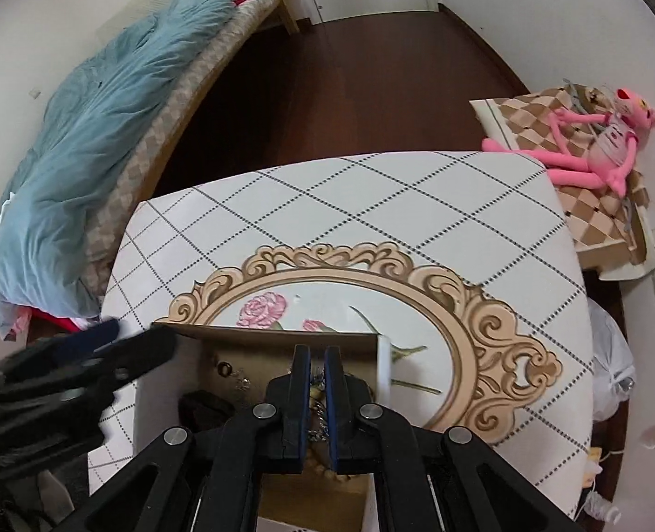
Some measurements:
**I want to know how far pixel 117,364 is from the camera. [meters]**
Measured from the camera, pixel 117,364 is 0.087 m away.

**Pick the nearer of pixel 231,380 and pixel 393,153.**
In the comparison between pixel 231,380 and pixel 393,153, the closer to the camera is pixel 231,380.

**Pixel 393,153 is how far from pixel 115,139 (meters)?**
The estimated distance from pixel 393,153 to pixel 115,139 is 0.521 m.

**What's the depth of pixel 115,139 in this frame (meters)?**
Pixel 115,139 sits 0.412 m from the camera.

